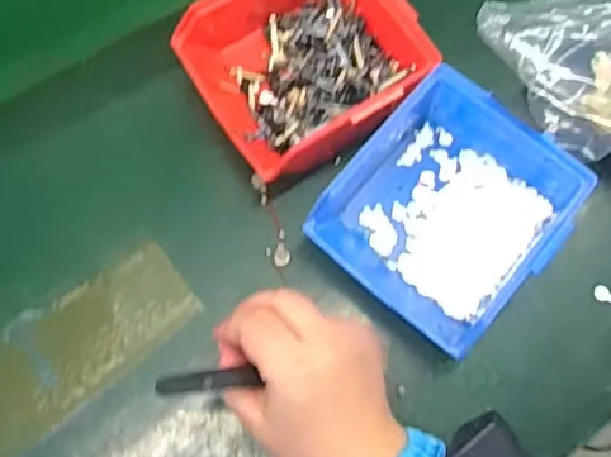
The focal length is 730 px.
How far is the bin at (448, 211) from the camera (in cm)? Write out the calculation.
Edge pixels: (527, 125), (377, 301)
Physical size ~ 14.5 cm
Size in pixels = sqrt((527 - 377)**2 + (301 - 125)**2) = 231 px
Depth = focal length * physical size / size in pixels = 730 * 14.5 / 231 = 45.8 cm
